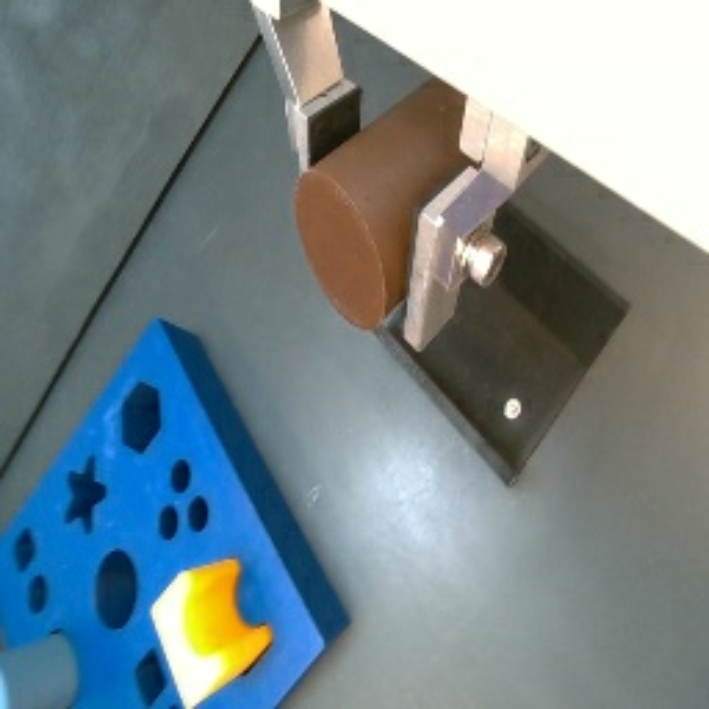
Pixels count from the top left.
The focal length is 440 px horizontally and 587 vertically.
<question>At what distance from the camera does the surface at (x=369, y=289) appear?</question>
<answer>About 0.131 meters</answer>
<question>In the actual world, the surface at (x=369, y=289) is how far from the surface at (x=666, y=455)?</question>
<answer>About 0.234 meters</answer>
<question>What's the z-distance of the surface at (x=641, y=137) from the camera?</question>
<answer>About 0.060 meters</answer>
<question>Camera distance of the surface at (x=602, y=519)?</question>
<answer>About 0.266 meters</answer>
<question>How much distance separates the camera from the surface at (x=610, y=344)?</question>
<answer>About 0.279 meters</answer>
